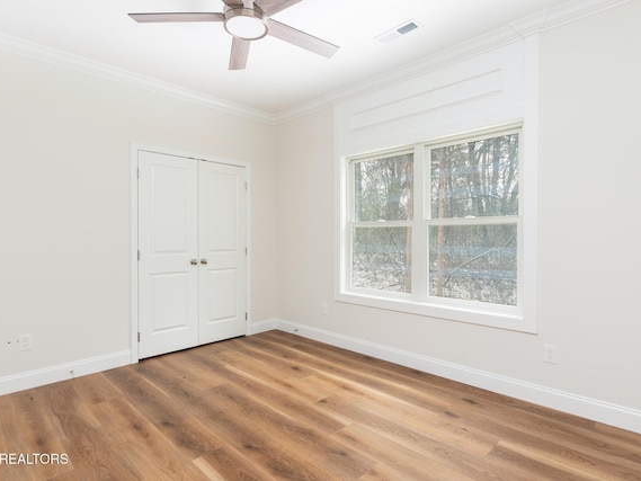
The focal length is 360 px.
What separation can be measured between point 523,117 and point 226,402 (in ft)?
10.1

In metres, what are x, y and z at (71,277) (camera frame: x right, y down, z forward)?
(-2.20, 0.33, 3.22)

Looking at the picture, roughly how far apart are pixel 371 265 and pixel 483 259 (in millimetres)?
1211

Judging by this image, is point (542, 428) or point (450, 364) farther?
point (450, 364)

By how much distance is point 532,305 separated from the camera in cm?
263

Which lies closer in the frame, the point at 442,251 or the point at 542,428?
the point at 542,428

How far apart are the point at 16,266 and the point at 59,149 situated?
3.41 ft

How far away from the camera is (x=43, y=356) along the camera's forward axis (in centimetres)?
307

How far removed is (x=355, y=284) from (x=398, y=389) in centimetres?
137

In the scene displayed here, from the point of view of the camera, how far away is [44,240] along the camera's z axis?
122 inches

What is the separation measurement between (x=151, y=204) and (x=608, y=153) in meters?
3.87

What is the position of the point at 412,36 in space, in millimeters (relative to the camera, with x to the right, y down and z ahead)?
(737, -1622, 2854)

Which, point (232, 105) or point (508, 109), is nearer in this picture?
point (508, 109)

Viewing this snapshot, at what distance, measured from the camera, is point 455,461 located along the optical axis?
6.41ft

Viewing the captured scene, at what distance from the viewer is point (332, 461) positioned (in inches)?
77.6

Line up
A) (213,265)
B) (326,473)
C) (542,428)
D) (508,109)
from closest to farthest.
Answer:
(326,473) < (542,428) < (508,109) < (213,265)

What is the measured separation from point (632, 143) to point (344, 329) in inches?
115

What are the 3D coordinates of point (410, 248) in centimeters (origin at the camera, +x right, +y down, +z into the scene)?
(89, 8, 355)

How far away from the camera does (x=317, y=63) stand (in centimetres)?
334

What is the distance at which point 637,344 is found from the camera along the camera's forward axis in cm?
223

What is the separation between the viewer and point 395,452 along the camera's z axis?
2.05 metres

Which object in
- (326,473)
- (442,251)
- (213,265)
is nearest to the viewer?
(326,473)

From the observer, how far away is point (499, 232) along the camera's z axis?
2.93 m
